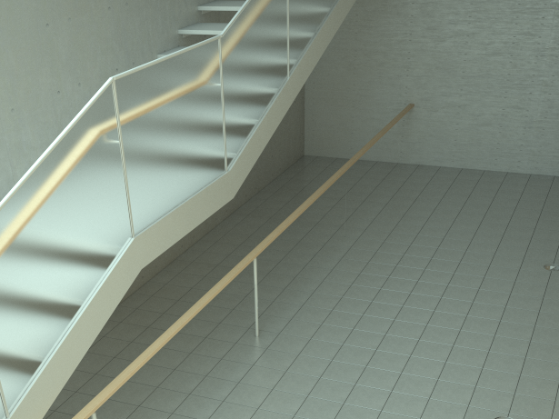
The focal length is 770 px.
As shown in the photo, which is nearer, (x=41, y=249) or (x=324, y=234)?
(x=41, y=249)

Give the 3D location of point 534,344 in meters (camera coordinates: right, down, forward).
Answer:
(2.37, 1.23, 7.25)

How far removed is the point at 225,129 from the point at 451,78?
6109 millimetres

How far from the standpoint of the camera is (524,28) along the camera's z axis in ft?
37.6

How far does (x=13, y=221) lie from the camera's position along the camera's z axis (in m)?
4.27

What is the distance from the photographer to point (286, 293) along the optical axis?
27.5 ft

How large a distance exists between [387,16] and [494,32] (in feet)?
4.86

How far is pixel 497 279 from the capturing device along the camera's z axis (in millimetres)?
8598

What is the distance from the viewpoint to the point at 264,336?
7.48 meters

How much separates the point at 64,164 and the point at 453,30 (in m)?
8.23

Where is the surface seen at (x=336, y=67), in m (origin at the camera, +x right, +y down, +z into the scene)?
(0.82, -1.97, 12.55)

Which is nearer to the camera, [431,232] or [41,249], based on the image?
[41,249]

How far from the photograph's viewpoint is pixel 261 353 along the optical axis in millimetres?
7182

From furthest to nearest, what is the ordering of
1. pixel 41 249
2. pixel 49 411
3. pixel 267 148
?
pixel 267 148
pixel 49 411
pixel 41 249

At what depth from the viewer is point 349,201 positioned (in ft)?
36.3

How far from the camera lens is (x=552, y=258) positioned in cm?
909

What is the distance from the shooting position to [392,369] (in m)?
6.86

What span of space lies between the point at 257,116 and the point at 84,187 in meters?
2.68

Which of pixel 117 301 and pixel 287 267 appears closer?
pixel 117 301

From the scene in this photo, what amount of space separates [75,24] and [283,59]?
1.84 m

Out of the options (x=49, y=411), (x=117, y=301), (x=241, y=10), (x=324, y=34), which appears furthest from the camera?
(x=324, y=34)

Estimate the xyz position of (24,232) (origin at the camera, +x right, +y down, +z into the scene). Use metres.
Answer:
(-1.41, 0.12, 4.36)

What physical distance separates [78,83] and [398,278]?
3.81 metres
